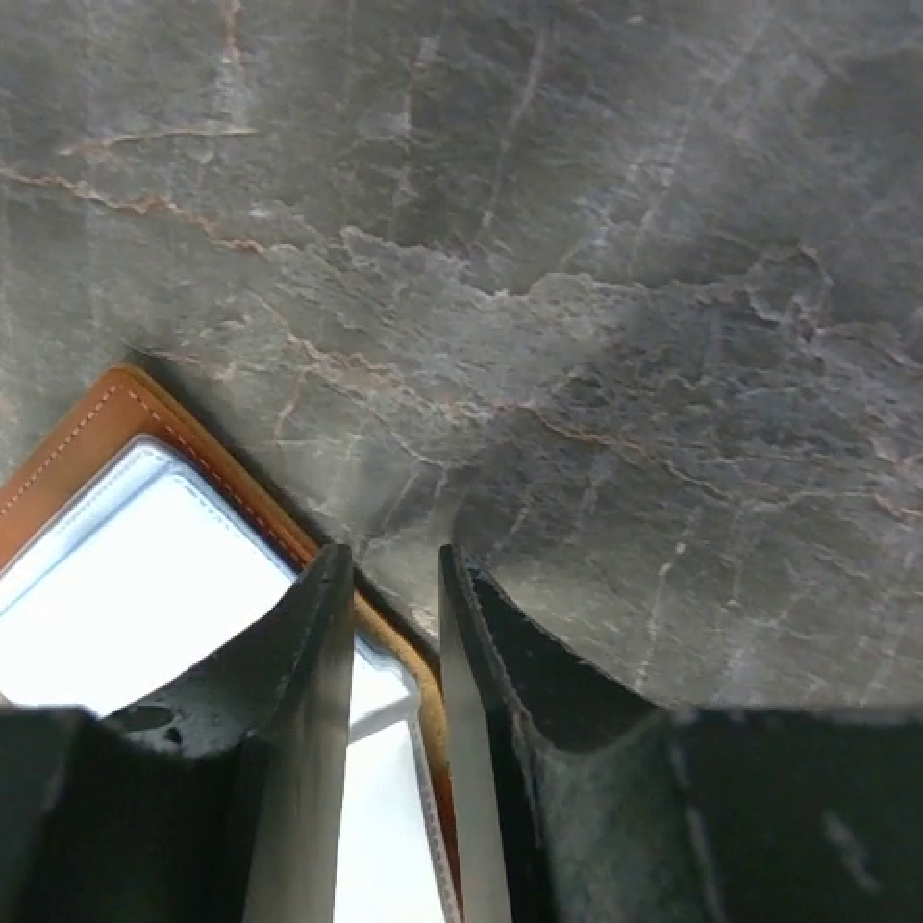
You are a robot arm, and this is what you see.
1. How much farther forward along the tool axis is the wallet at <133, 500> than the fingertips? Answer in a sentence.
For the fingertips to be even with the wallet at <133, 500>, the arm must advance 1.5 cm.
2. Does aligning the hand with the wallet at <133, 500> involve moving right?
no
